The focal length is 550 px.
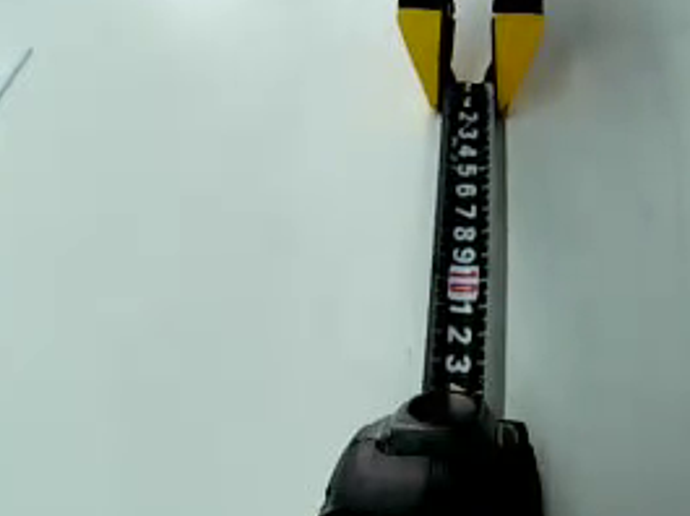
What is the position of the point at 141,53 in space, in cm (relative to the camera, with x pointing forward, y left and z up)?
(34.0, 14.1, 13.7)

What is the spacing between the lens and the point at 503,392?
178 mm

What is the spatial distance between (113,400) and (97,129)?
17.4cm

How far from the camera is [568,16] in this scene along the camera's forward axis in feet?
0.91

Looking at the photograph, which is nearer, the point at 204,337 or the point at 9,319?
the point at 204,337

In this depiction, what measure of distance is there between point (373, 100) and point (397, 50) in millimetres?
40

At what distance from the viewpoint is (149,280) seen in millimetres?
236

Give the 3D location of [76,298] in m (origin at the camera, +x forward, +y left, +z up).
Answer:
(0.242, 0.129, -0.017)

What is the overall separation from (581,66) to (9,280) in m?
0.32

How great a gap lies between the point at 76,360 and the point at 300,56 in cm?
19.6

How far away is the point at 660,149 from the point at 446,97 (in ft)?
0.33

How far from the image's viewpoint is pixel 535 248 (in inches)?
8.03

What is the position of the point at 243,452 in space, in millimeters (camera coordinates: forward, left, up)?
(187, 38, -68)

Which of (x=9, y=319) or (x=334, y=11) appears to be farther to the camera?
(x=334, y=11)

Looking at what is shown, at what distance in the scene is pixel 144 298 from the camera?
0.23 m

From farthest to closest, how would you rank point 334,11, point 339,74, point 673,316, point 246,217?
point 334,11 > point 339,74 > point 246,217 > point 673,316

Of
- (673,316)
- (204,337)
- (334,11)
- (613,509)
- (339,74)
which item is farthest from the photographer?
(334,11)

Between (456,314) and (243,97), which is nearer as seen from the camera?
(456,314)

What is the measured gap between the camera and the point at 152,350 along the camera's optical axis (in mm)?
217

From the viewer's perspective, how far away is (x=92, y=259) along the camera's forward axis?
252 millimetres

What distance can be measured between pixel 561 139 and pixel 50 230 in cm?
26.1

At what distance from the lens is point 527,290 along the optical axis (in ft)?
0.64

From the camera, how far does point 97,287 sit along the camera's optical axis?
0.24 metres
